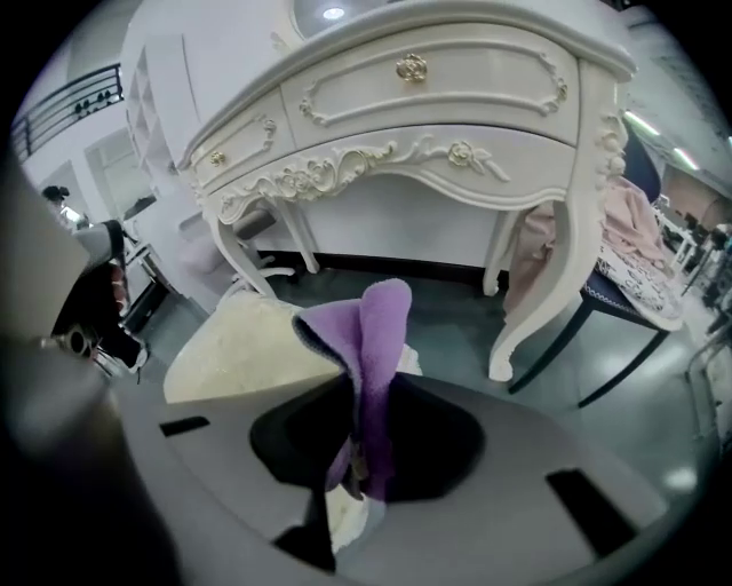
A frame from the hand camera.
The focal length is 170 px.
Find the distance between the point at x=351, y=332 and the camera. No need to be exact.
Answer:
Around 10 centimetres.
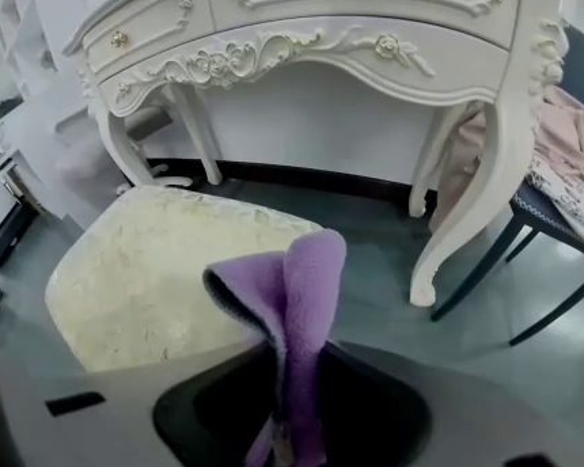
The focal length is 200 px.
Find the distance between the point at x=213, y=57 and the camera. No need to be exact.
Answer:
Around 25 centimetres.
